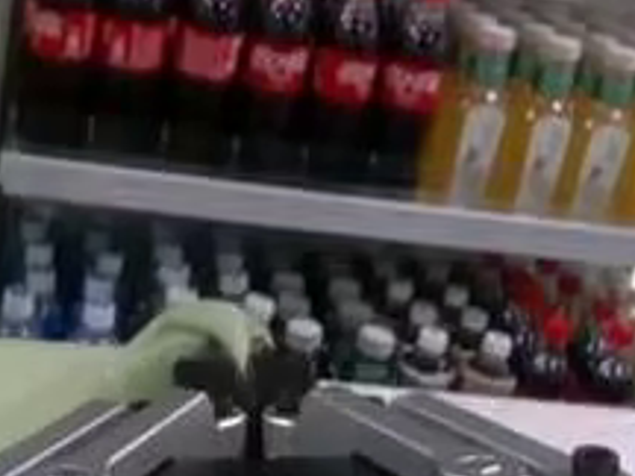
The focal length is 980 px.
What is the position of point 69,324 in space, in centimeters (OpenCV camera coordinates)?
(-26.1, 9.0, 100.7)

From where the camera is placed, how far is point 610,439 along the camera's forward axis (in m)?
0.461

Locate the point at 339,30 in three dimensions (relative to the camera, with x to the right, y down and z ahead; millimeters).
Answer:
(20, -205, 956)

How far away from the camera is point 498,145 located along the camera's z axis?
1.038 meters

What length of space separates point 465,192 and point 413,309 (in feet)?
0.556

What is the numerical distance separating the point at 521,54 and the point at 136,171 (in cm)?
41.6

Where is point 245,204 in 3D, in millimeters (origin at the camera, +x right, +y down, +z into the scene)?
(-73, -34, 957)

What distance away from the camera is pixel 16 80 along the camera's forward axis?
2.991 feet

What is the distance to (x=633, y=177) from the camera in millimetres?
1078

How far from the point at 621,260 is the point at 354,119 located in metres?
0.334

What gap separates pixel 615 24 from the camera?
49.13 inches

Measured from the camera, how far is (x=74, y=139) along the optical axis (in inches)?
36.88

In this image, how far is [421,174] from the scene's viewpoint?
104.4 cm

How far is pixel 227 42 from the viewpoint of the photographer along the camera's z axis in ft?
3.057

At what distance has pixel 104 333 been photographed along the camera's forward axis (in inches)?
38.56
